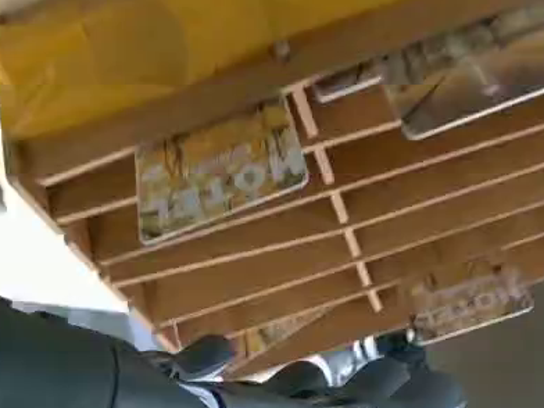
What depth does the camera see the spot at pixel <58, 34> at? 22.3 cm
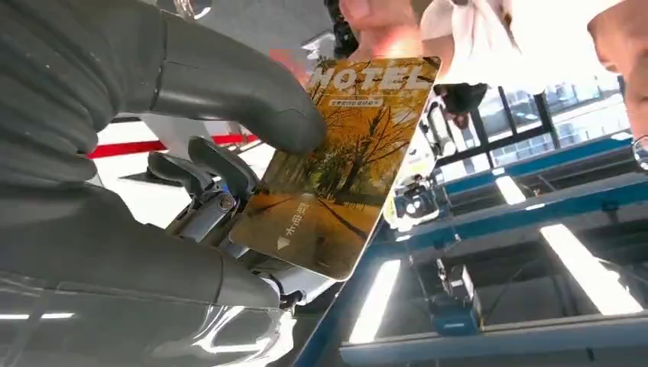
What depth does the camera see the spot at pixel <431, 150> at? 190.2 cm
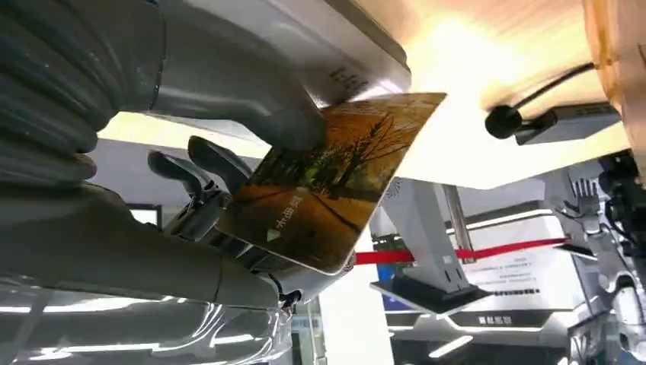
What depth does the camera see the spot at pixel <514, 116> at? 23.2 cm
